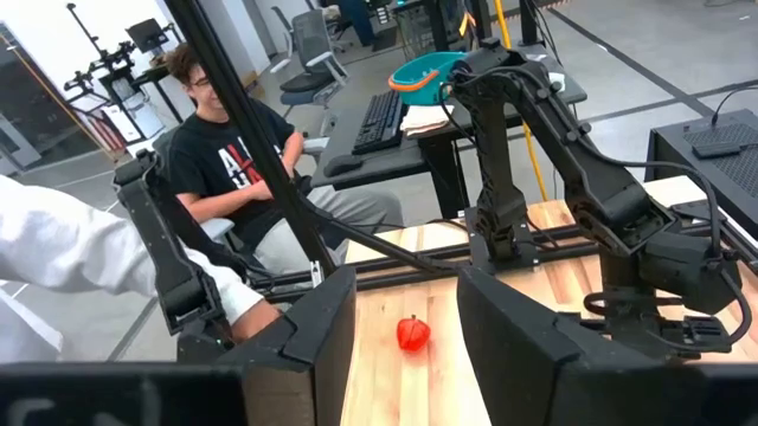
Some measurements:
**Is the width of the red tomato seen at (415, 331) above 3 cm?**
Yes.

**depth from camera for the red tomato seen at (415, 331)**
66.1 cm.

